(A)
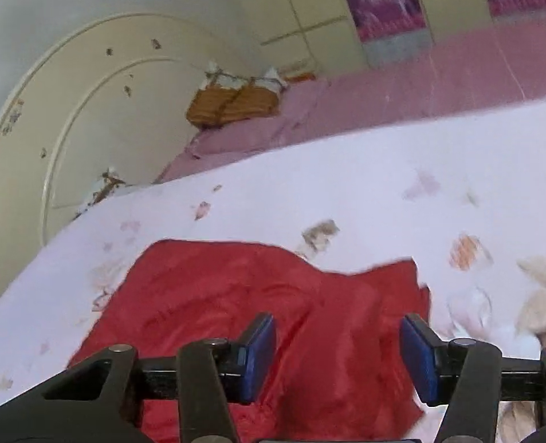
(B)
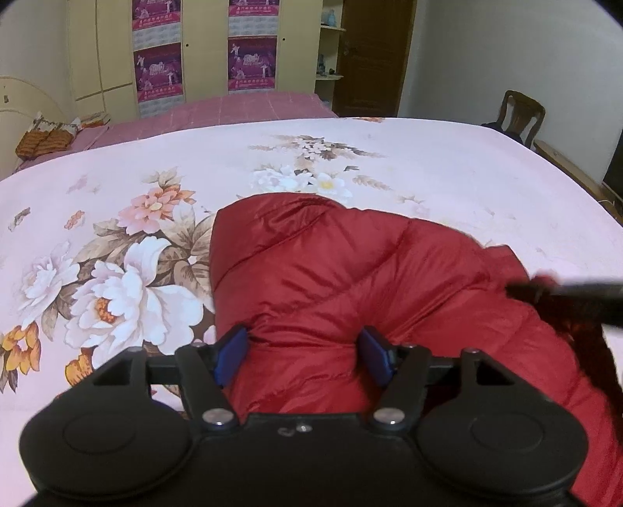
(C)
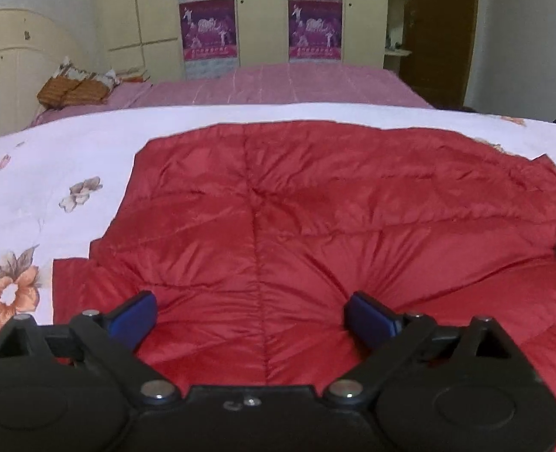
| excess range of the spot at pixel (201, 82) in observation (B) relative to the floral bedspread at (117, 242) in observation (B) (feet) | 5.3 |
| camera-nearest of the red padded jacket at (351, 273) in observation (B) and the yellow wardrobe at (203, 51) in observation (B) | red padded jacket |
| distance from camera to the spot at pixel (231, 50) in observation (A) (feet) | 6.9 |
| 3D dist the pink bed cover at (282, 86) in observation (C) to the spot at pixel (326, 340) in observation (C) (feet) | 4.7 |
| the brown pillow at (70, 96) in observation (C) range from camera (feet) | 4.1 |
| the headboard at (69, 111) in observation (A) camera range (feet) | 4.0 |
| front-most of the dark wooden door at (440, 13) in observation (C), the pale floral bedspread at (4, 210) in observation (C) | pale floral bedspread |
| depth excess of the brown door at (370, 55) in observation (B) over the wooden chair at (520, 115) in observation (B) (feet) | 2.8 |
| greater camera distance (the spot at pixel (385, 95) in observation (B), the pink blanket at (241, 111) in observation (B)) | spot at pixel (385, 95) in observation (B) |
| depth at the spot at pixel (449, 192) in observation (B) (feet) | 1.2 |
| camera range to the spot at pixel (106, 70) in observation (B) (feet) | 4.9 |
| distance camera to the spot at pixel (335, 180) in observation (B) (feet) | 1.2 |
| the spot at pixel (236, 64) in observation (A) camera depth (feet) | 7.0 |
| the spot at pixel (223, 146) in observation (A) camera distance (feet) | 5.3 |
